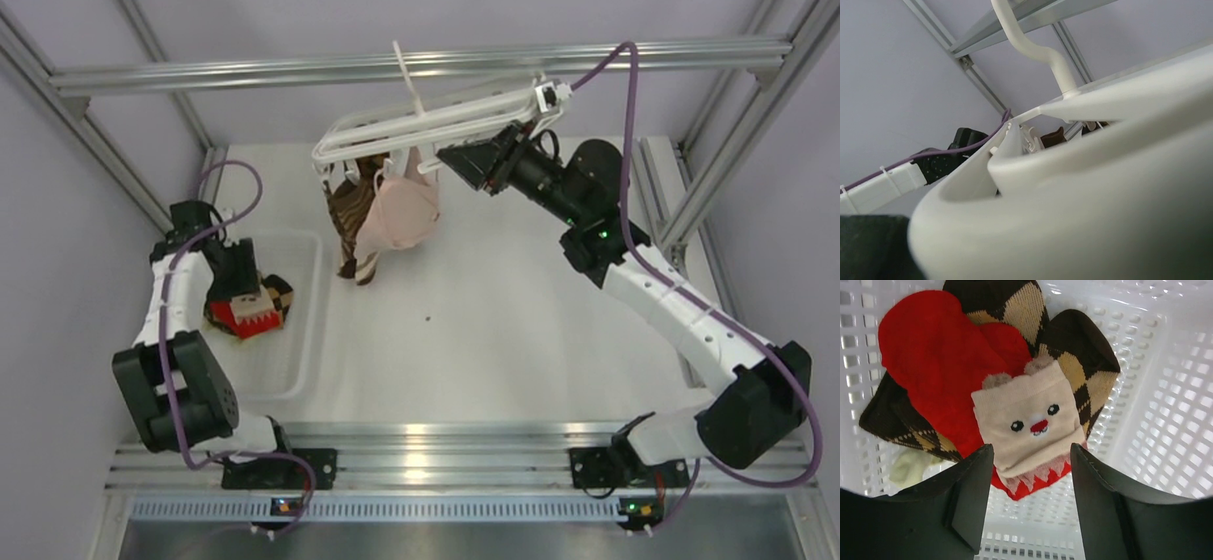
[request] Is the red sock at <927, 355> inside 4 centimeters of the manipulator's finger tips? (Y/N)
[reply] N
